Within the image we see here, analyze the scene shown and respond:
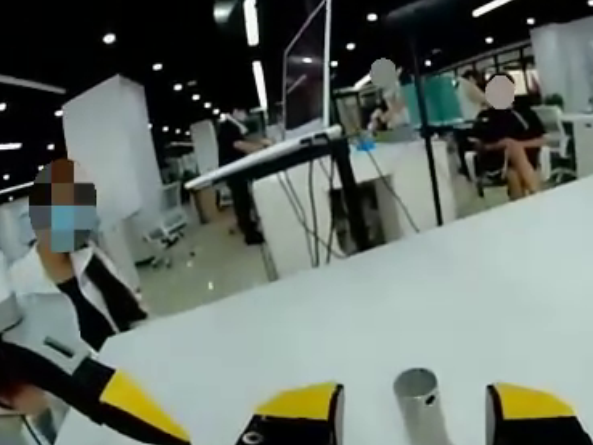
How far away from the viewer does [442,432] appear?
125 mm

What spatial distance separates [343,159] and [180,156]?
14.636 ft

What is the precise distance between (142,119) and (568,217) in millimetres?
4740

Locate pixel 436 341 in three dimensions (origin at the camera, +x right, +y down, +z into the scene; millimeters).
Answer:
(105, 94, 237)

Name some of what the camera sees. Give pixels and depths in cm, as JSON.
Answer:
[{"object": "bare pin", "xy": [423, 418], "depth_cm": 11.9}]

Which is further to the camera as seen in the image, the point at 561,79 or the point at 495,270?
the point at 561,79

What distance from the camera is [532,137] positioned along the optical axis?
1830 millimetres

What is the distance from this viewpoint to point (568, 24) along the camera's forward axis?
3384 millimetres

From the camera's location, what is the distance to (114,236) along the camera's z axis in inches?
122.78

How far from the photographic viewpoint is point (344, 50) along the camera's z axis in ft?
14.26

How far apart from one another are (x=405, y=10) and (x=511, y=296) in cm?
176.0

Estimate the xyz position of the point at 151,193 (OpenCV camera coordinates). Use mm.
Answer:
(-1865, -364, 4038)

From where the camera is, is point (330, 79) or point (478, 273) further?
point (330, 79)

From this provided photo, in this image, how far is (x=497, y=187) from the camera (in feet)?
6.30

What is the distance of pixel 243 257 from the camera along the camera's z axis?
10.698 feet

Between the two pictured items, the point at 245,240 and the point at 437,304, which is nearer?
the point at 437,304

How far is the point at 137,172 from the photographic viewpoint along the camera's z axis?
12.539 feet

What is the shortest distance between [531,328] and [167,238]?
4192 mm
